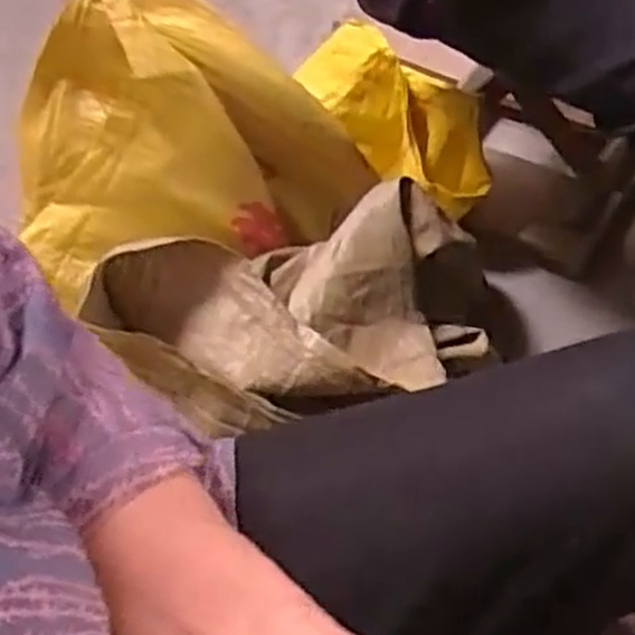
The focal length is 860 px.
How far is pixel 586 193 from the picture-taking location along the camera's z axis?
3.357 ft

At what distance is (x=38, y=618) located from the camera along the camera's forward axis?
0.285 m

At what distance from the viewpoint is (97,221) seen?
33.68 inches

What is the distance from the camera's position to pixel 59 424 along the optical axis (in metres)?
0.354

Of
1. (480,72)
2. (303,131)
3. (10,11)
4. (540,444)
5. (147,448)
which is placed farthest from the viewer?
(10,11)

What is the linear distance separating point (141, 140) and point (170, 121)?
0.108 ft

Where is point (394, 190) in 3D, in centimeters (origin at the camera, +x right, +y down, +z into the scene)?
(7.5, -12.4, 83.2)

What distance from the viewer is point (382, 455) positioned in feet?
1.435

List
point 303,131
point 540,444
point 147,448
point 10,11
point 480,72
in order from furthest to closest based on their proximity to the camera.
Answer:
point 10,11
point 480,72
point 303,131
point 540,444
point 147,448

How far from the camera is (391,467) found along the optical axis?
0.434m

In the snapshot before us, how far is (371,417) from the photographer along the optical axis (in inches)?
17.83

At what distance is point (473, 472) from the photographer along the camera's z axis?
424mm

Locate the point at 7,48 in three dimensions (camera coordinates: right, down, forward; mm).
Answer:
(-587, -515, 1682)

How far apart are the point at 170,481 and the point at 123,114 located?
517 mm

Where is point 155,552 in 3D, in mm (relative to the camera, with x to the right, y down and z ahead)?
(-56, 82, 328)

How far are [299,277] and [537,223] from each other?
14.09 inches

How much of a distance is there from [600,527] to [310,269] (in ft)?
1.450

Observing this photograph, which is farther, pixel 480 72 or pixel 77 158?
pixel 480 72

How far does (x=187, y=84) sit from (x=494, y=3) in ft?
0.910

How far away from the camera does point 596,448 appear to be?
0.415 metres

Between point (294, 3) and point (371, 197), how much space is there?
746 mm

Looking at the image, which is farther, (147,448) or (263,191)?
(263,191)

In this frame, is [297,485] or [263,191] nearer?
[297,485]
